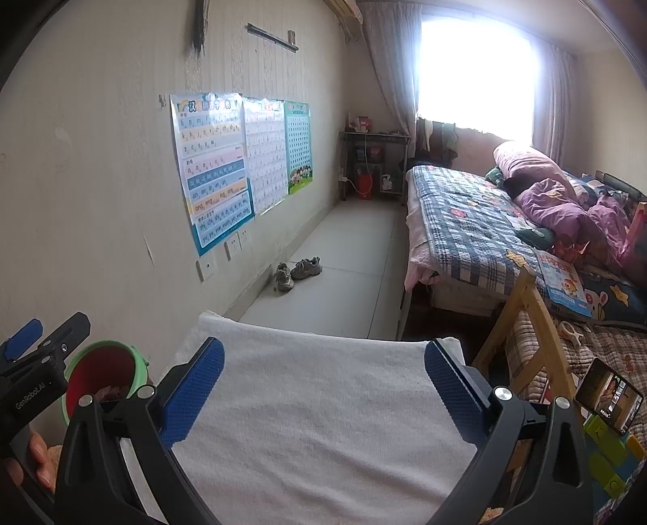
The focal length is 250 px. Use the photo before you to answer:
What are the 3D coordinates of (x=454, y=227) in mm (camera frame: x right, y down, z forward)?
(439, -156, 751)

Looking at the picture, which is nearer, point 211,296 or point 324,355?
point 324,355

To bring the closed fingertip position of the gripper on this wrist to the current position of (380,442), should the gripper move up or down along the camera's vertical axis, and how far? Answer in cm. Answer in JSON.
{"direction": "down", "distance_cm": 19.8}

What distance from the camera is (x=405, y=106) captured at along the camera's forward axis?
6.838ft

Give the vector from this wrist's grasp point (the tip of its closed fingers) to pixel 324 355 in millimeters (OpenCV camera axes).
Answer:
(-1, 107, 288)

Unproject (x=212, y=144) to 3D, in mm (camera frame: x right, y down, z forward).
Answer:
(-418, -480, 767)

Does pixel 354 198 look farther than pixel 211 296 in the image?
Yes

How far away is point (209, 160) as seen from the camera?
77.8 centimetres

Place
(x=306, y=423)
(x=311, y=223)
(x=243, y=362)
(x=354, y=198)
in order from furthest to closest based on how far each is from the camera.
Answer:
(x=354, y=198)
(x=311, y=223)
(x=243, y=362)
(x=306, y=423)

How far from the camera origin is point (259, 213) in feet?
3.902

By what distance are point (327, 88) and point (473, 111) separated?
5.451 feet

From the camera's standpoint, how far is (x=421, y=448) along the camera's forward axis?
263mm

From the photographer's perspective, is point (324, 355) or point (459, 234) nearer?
point (324, 355)

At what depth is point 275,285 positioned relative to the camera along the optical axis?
134.6cm

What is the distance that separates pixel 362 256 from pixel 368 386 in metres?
1.271

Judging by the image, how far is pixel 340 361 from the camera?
0.405 meters

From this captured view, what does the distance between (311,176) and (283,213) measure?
19.29 inches

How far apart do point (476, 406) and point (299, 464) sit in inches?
11.72

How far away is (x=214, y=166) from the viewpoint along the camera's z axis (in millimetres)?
814

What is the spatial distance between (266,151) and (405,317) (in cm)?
100.3

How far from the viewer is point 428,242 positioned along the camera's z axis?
67.2cm

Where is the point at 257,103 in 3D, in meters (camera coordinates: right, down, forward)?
(-0.315, -0.800, 0.938)

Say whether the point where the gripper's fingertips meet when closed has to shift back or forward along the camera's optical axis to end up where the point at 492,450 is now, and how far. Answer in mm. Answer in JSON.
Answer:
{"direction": "back", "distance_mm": 89}

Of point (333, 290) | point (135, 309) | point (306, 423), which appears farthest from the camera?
point (333, 290)

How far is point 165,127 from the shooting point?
54.5 centimetres

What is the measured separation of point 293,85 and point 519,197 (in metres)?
1.514

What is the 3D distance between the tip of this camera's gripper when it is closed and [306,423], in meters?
0.258
